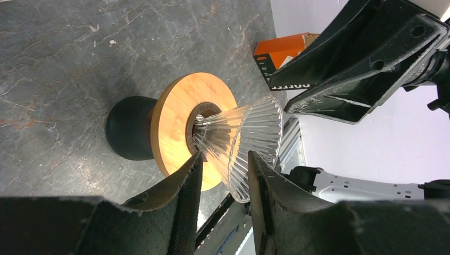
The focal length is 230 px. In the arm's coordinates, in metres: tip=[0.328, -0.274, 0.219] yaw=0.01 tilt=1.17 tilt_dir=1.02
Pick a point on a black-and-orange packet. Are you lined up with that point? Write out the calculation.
Black-and-orange packet: pixel (281, 53)
Where the gripper would land if it went straight down: (162, 151)
Gap right in the picture ≈ 0.377 m
Gap up in the picture ≈ 0.200 m
Picture right, in the arm's axes = (cos(yaw), sin(yaw)) = (cos(0.01), sin(0.01)) = (1.000, 0.010)
Picture up, in the arm's axes = (-sin(yaw), cos(yaw)) = (-0.010, 1.000)
Move = gap right × picture right + gap up × picture up = 0.377 × (1.000, 0.010) + 0.200 × (-0.010, 1.000) = (0.375, 0.204) m
Target = tip + move = (0.328, -0.274) + (0.375, 0.204) = (0.703, -0.070) m
Distance to move = √(0.375² + 0.204²) = 0.427 m
Lined up (within 0.02 m)? 0.427 ≥ 0.02, so no
